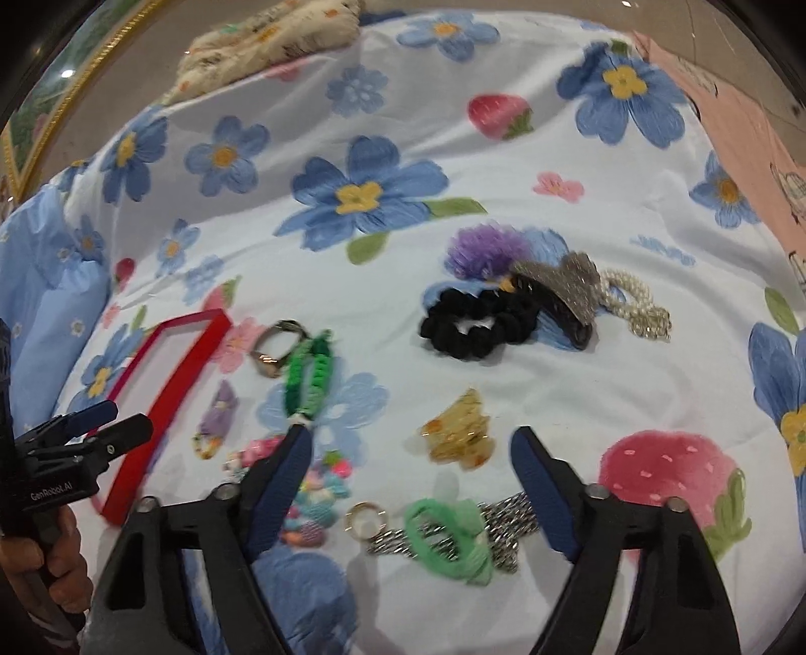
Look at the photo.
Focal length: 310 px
Input: What is the camera-relative position of the black scrunchie, in inches, with the axes x right, y up, z backward?
Output: [2.9, 0.9, -8.4]
